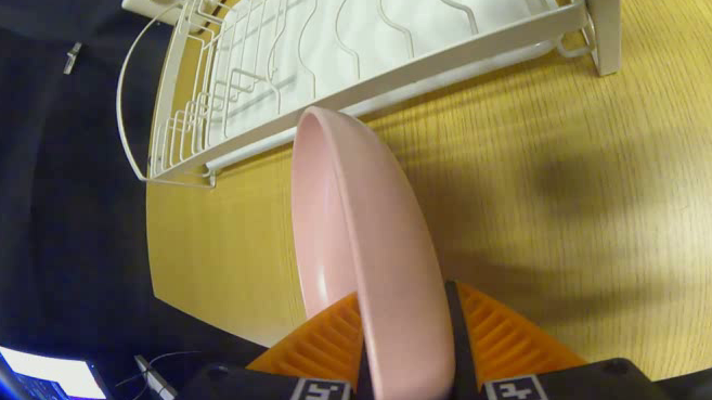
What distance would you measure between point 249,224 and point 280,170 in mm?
76

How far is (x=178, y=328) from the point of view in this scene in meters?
0.910

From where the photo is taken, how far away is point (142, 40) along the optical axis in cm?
78.3

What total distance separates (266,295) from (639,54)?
1.176 feet

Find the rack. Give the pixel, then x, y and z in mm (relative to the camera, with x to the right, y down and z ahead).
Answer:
(366, 5), at (3, -179, 249)

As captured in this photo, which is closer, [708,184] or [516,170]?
[708,184]

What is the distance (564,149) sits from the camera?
0.507 ft

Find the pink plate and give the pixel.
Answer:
(366, 255)

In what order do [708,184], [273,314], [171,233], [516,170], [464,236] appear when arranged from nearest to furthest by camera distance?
[708,184] < [516,170] < [464,236] < [273,314] < [171,233]

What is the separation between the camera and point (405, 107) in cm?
22.1

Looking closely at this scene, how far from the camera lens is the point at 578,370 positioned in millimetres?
65

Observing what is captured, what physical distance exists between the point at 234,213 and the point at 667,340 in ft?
1.242

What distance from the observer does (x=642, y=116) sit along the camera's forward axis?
4.95 inches

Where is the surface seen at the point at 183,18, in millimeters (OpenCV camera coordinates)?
(-226, -238, 347)

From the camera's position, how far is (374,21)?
9.56 inches

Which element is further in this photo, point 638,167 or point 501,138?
point 501,138

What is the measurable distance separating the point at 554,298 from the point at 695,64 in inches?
6.25

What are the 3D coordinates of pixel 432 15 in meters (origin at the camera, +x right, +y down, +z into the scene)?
(0.049, -0.145, 0.210)

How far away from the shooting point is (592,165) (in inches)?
5.70
